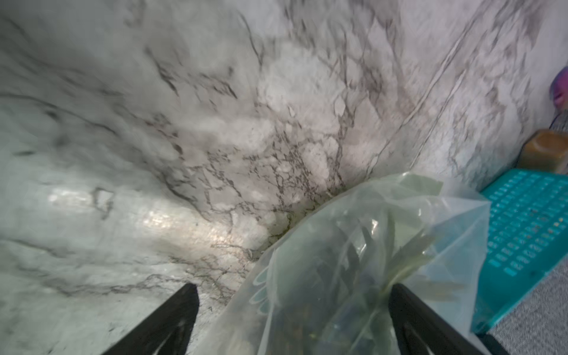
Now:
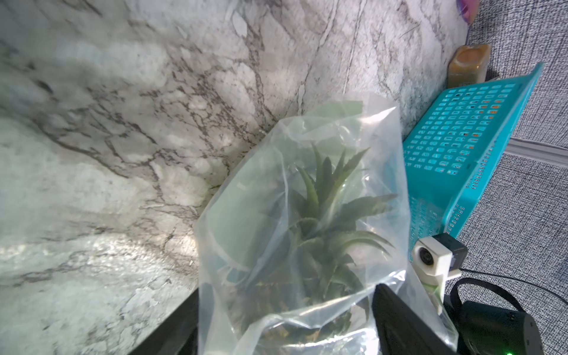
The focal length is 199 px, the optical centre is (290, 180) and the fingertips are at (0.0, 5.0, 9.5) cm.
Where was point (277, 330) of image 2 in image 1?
out of view
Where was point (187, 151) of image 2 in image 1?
[262, 204]
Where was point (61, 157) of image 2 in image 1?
[170, 201]
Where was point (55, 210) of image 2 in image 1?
[151, 241]
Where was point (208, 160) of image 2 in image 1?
[276, 213]
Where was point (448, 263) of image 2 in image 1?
out of view
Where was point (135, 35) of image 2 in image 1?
[255, 113]
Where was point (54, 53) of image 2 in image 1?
[194, 125]
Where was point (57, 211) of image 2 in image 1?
[152, 242]
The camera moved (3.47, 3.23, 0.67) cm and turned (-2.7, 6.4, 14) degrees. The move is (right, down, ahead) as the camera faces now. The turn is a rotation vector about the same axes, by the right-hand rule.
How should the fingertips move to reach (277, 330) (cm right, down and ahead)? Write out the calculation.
Same point in image 1: out of view, so can't triangulate
Depth ~ 11.0 cm
Right of the camera ~ -0.7 cm
Down from the camera ~ 7.8 cm
Offset = (right, down, depth) - fingertips = (-0.7, 7.8, 11.0) - (0.0, 5.0, 9.5) = (-0.7, 2.8, 1.5) cm
Between the fingers? no
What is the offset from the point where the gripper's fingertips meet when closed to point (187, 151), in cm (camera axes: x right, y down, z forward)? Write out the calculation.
Same point in image 1: (262, 204)
Lens distortion: small
Without the rotation = (262, 204) rotated by (2.7, -6.4, -14) degrees = (245, 204)
Disparity in x = 245 - 187 = 58 px
Pixels from centre = 245 - 290 = -45 px
Depth = (focal length * move right - pixels from centre * move ahead) / disparity = (199 * 3.47 - (-45) * 0.67) / 58 = (690.53 - (-30.15)) / 58 = 720.68 / 58 = 12.4 cm
Right of the camera = (x - centre x) * depth / focal length = (187 - 290) * 12.4 / 199 = -6.4 cm
Down from the camera = (y - centre y) * depth / focal length = (151 - 180) * 12.4 / 199 = -1.8 cm
Offset = (right, down, depth) - fingertips = (-6.4, -1.8, 12.4) - (0.0, 5.0, 9.5) = (-6.4, -6.8, 2.9) cm
Between the fingers? no
